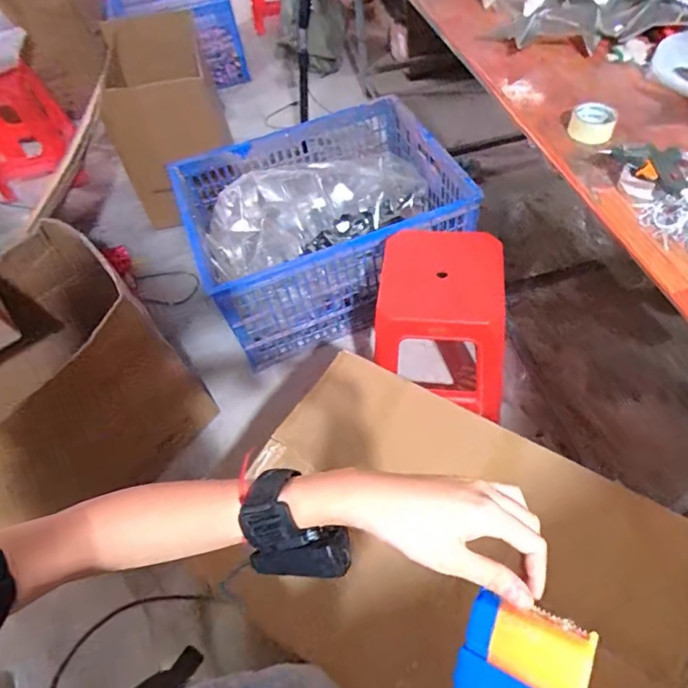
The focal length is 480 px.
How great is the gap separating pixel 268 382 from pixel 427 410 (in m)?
0.823

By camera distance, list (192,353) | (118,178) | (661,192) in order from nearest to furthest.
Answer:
(661,192) → (192,353) → (118,178)

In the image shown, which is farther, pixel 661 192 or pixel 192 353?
pixel 192 353

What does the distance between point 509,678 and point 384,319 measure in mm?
931

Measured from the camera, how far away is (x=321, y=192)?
5.369 feet

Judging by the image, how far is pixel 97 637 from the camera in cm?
104.7

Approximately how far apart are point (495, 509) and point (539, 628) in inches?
2.83

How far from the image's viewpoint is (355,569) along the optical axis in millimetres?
1041

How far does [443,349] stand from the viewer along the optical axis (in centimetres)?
149.2

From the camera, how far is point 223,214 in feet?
5.177

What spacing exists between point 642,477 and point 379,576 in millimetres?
767

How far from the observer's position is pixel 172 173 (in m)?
1.752

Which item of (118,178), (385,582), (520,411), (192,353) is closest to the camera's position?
(385,582)

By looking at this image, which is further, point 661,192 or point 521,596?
point 661,192

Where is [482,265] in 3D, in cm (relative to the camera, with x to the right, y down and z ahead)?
(34.4, -19.5, 115.9)

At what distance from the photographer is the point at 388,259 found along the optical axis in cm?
126.2

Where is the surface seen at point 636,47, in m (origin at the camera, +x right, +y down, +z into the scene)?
(0.732, -0.743, 1.124)

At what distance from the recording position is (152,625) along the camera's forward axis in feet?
3.524

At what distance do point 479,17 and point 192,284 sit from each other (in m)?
1.408

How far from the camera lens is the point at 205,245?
5.401 ft

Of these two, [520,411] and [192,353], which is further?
[192,353]

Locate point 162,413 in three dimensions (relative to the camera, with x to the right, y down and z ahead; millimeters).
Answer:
(-528, 202, 1462)

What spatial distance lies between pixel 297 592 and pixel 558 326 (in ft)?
3.587
